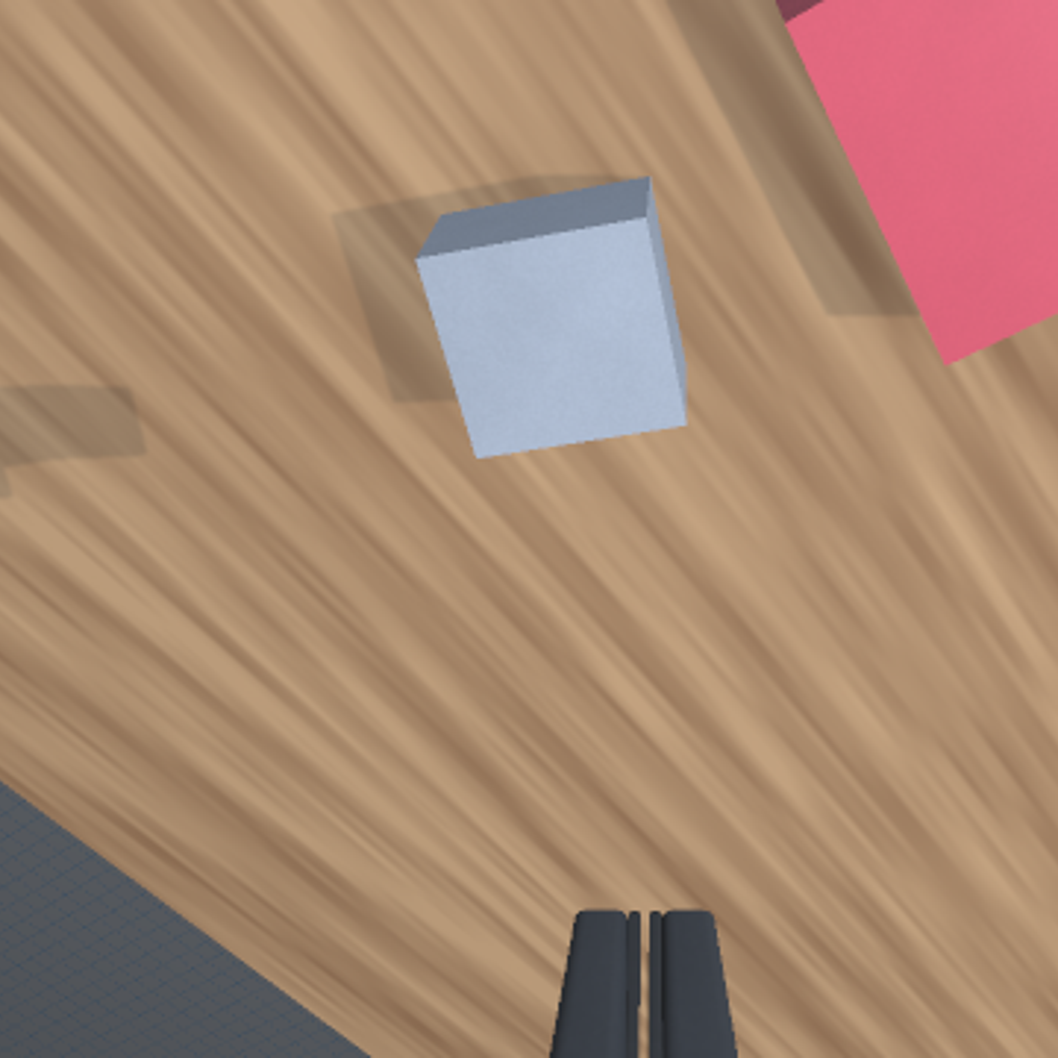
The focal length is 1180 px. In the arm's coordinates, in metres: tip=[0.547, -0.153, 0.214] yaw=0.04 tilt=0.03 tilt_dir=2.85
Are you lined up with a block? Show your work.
Block: pixel (556, 318)
Going straight down, the gripper lands at: (664, 409)
Offset right in the image ≈ -0.018 m
Offset up in the image ≈ 0.029 m
Image right, in the arm's axes = (cos(yaw), sin(yaw)) = (cos(0.04), sin(0.04)) = (0.999, 0.040)
Image up, in the arm's axes = (-sin(yaw), cos(yaw)) = (-0.040, 0.999)
Move = offset right × image right + offset up × image up = -0.018 × (0.999, 0.040) + 0.029 × (-0.040, 0.999) = (-0.019, 0.028) m
Goal = tip + move = (0.547, -0.153) + (-0.019, 0.028) = (0.528, -0.125) m
Distance to move = √((-0.019)² + 0.028²) = 0.034 m
Lined up (within 0.02 m)? 0.034 ≥ 0.02, so no
